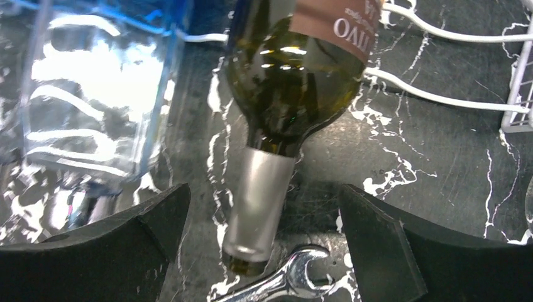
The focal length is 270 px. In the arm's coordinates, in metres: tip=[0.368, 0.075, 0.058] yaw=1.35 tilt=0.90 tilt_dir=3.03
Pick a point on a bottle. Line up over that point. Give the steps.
Bottle: at (300, 42)
Spot straight below the gripper: (263, 188)
Offset right in the picture ≈ 0.021 m
Offset up in the picture ≈ 0.065 m
Picture right, in the arm's axes = (cos(yaw), sin(yaw)) = (cos(1.35), sin(1.35)) = (0.219, 0.976)
Picture up, in the arm's axes = (-sin(yaw), cos(yaw)) = (-0.976, 0.219)
Move = offset right × picture right + offset up × picture up = 0.021 × (0.219, 0.976) + 0.065 × (-0.976, 0.219) = (-0.059, 0.035) m
Goal = tip + move = (0.368, 0.075) + (-0.059, 0.035) = (0.309, 0.110) m
Length of the move = √((-0.059)² + 0.035²) = 0.069 m
Lined up before the move (within 0.02 m)? 0.069 ≥ 0.02, so no
